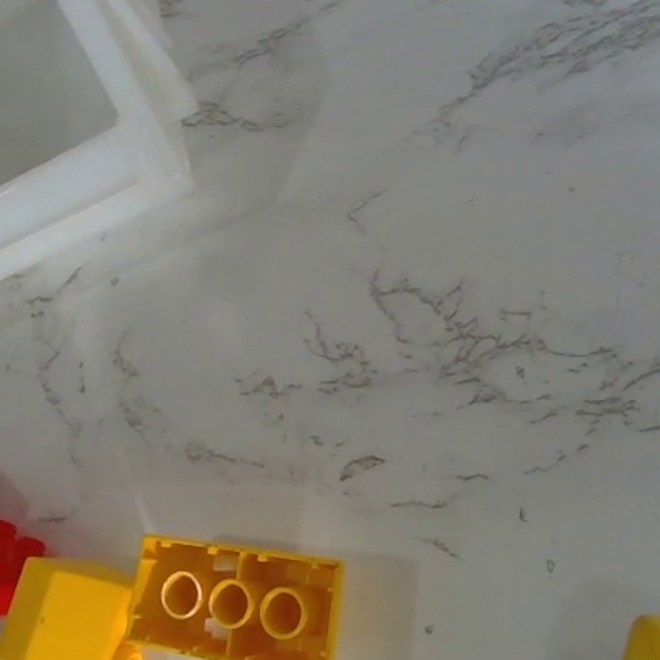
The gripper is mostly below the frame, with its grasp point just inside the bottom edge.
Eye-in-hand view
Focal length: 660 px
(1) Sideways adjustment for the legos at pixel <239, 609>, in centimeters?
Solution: 1.8 cm to the left
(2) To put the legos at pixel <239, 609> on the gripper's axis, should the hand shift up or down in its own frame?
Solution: down
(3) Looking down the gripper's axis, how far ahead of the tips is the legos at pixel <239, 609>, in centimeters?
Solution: 7.3 cm
